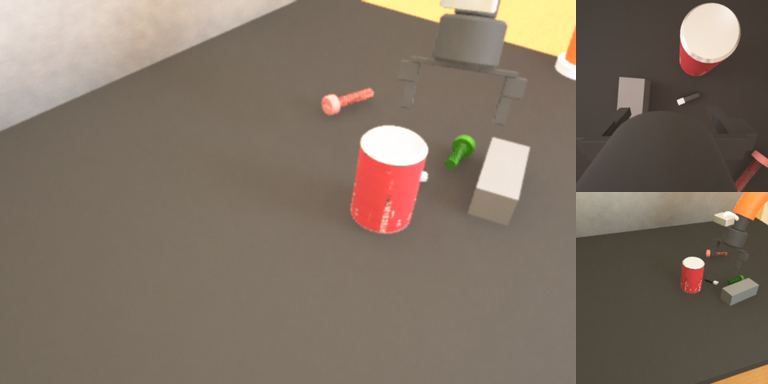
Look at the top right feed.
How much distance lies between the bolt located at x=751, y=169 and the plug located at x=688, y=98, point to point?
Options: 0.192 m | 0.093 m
0.192 m

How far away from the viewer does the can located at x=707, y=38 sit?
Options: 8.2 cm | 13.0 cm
13.0 cm

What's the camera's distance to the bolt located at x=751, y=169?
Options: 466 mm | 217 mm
217 mm

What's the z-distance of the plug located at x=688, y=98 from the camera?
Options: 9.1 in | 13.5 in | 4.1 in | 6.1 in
9.1 in

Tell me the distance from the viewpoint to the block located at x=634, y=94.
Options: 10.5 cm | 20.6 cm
20.6 cm

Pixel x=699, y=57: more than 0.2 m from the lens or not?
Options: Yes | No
No

